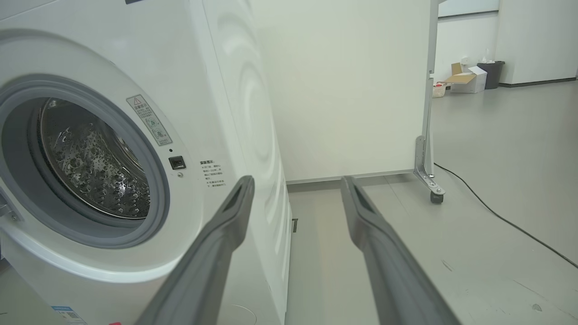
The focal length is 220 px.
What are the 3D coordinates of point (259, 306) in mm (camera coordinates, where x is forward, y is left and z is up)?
(476, 56, -276)

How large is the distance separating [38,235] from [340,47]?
976 millimetres

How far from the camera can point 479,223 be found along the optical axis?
0.710 metres

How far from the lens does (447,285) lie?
1.816 feet

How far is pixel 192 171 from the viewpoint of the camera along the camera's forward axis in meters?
0.336

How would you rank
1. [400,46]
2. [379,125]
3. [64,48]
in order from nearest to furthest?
[64,48] → [400,46] → [379,125]

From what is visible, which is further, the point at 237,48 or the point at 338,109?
the point at 338,109

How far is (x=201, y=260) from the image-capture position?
0.065 meters

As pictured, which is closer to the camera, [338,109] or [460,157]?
[338,109]

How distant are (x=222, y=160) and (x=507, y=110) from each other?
2.415m

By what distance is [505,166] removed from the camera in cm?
98.4

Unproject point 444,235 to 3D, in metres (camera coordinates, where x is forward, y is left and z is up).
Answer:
(0.698, -0.513, -0.182)

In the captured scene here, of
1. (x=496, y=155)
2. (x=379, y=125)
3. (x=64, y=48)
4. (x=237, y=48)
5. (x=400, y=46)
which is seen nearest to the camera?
(x=64, y=48)

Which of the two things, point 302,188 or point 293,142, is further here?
point 302,188

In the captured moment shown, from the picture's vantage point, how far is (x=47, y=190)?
43.2 centimetres

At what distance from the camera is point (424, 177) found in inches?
35.80

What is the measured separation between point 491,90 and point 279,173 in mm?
3214

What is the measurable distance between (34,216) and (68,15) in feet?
1.271

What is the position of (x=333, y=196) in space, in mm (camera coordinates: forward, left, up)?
(1009, -218, -77)

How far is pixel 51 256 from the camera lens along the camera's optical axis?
1.449ft

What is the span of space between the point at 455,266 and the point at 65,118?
1.061 metres

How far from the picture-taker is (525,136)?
1216 mm

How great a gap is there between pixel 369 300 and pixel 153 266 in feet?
1.694
